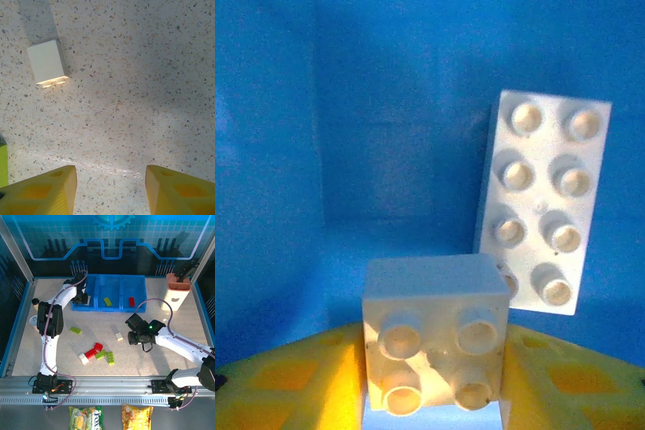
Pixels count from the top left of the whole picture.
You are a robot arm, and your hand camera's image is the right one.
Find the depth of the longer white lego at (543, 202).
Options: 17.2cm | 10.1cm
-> 10.1cm
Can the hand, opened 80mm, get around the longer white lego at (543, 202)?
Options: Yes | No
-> Yes
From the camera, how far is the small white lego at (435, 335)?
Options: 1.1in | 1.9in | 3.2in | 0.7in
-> 3.2in
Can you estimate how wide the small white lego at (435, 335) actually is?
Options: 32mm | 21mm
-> 32mm
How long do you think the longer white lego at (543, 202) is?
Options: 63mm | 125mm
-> 63mm
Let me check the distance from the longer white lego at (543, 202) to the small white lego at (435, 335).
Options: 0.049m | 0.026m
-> 0.049m
